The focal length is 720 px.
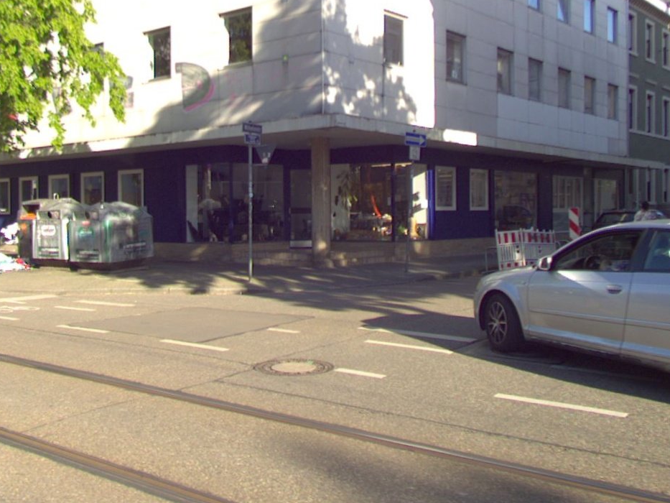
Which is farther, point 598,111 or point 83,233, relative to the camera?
point 598,111

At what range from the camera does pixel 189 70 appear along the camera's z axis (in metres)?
19.7

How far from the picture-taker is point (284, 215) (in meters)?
20.6

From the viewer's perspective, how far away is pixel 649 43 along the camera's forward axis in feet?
120

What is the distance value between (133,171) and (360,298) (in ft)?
36.1

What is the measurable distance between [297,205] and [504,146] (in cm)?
640

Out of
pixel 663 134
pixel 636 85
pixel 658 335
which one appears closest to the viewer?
pixel 658 335

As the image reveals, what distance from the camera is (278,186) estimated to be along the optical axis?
22.1 meters

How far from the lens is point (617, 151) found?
32.7m

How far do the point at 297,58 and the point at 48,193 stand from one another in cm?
1108

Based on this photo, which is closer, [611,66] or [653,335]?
[653,335]

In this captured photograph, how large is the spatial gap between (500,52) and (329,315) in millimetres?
16965

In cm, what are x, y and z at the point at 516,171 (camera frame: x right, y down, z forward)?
(620, -271, 2545)

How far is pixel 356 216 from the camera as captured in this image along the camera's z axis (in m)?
22.0

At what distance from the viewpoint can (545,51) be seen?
89.0 feet

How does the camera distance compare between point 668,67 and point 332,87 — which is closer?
point 332,87

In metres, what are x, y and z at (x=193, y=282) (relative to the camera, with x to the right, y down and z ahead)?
(-3.05, 0.64, 15.18)

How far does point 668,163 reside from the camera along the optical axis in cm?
3852

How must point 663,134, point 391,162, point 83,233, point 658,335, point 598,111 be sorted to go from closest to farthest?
point 658,335 → point 83,233 → point 391,162 → point 598,111 → point 663,134

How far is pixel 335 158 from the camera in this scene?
20.4m

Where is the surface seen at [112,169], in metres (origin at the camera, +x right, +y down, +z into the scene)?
(-6.97, -2.50, 21.71)

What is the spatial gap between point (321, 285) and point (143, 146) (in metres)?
6.65

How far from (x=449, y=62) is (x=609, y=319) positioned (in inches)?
690
